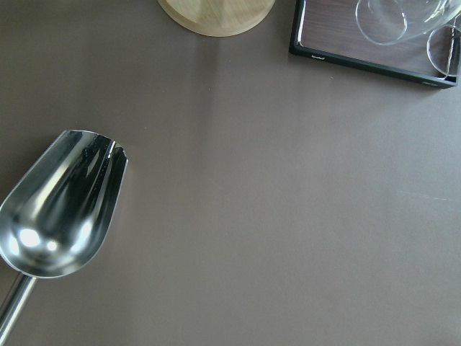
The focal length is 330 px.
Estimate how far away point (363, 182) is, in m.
0.397
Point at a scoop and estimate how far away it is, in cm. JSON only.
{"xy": [56, 213], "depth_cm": 32.8}
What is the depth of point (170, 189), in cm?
36.5
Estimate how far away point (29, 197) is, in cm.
32.4
